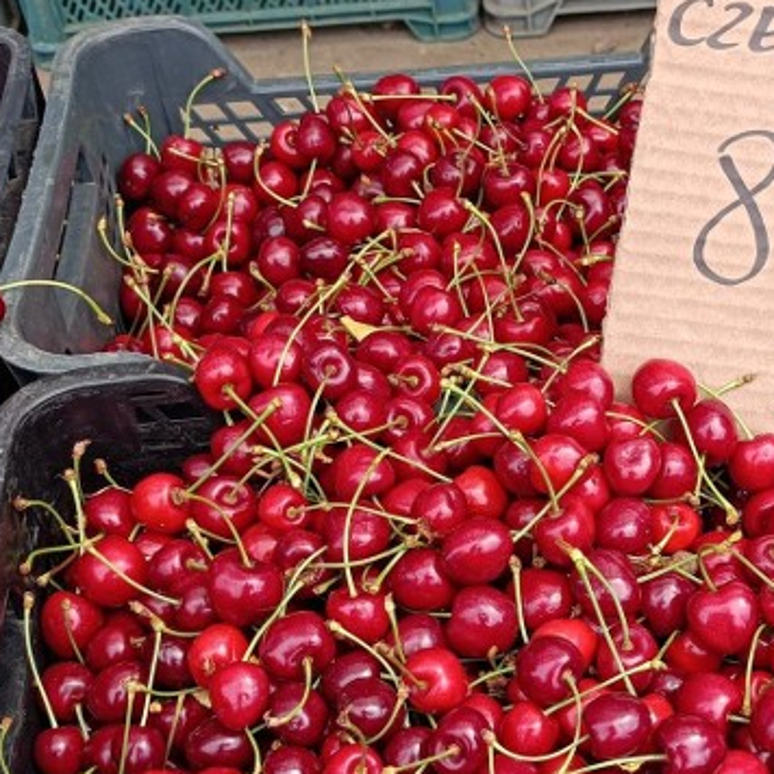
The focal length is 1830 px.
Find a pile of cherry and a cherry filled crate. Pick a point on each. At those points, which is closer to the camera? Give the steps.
Pile of cherry: at (498, 679), depth ≈ 61.9 cm
Cherry filled crate: at (107, 135), depth ≈ 82.6 cm
Depths: 61.9 < 82.6
Closer: pile of cherry
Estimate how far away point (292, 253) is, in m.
0.784
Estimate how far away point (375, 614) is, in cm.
61.6
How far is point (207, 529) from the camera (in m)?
0.653
